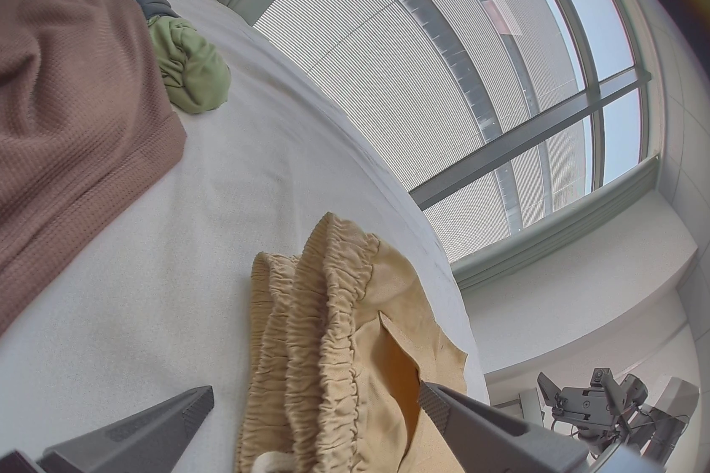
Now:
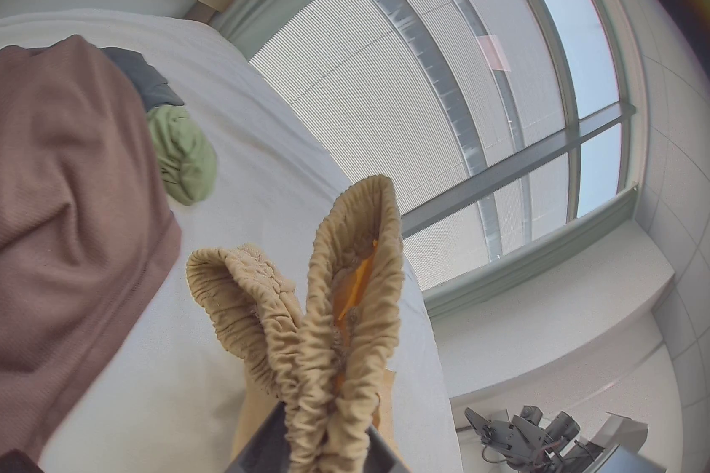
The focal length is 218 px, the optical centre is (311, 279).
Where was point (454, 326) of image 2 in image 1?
[483, 300]
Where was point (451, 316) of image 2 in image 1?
[479, 289]
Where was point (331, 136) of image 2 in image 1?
[346, 99]
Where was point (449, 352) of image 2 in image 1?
[480, 327]
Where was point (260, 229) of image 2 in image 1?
[286, 156]
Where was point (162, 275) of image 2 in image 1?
[151, 173]
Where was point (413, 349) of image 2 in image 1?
[453, 317]
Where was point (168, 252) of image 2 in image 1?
[164, 149]
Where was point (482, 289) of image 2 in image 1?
[510, 260]
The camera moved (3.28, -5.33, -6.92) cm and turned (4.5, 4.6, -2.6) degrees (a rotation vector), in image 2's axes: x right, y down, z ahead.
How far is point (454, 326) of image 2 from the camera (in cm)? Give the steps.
Same point in image 1: (483, 300)
Lens distortion: too large to triangulate
Depth ≈ 182.1 cm
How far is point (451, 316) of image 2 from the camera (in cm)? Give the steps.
Same point in image 1: (479, 289)
Lens distortion: too large to triangulate
Depth ≈ 187.3 cm
